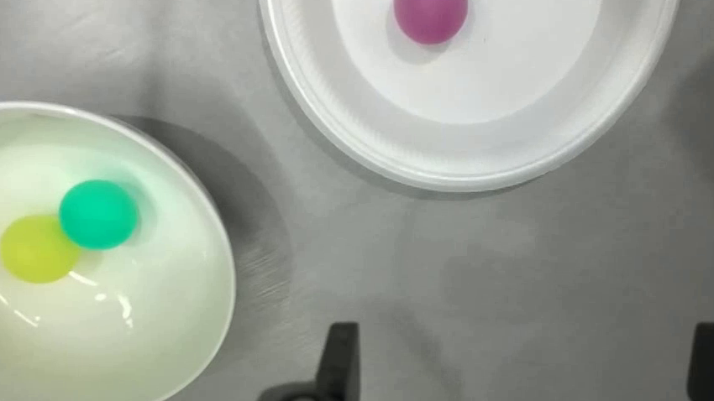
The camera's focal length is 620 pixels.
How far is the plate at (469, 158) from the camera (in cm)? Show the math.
Physical size ≈ 20.2 cm
Opposite edges: (282, 76), (648, 76)
Size in the image = 648 - 282 = 366 px
Depth = focal length × physical size / size in the image = 620 × 20.2 / 366 = 34.2 cm
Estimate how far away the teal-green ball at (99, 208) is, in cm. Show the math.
Physical size ≈ 3.8 cm
Opposite edges: (99, 179), (99, 249)
Size in the image = 249 - 179 = 70 px
Depth = focal length × physical size / size in the image = 620 × 3.8 / 70 = 33.7 cm
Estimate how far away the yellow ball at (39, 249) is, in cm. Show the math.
Physical size ≈ 3.5 cm
Opposite edges: (10, 273), (60, 232)
Size in the image = √((60 - 10)² + (273 - 232)²) = 65 px
Depth = focal length × physical size / size in the image = 620 × 3.5 / 65 = 33.4 cm
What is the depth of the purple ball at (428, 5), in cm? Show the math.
Physical size ≈ 3.8 cm
Opposite edges: (393, 5), (468, 5)
Size in the image = 468 - 393 = 75 px
Depth = focal length × physical size / size in the image = 620 × 3.8 / 75 = 31.4 cm
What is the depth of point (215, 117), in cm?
35.8
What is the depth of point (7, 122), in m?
0.301
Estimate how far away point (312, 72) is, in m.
0.333
